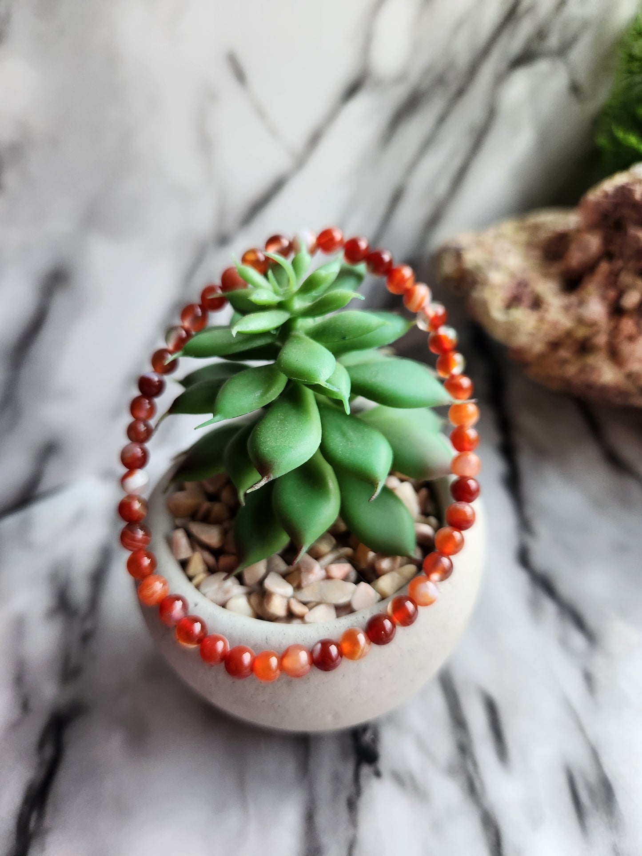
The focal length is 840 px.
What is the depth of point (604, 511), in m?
0.187
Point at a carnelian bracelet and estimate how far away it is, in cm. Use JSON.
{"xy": [443, 535], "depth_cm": 13.3}
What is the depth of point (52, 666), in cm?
16.0
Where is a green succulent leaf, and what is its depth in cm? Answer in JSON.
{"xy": [286, 434], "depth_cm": 12.0}
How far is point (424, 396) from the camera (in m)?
0.130
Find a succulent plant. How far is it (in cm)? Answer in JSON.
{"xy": [310, 411], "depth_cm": 12.7}
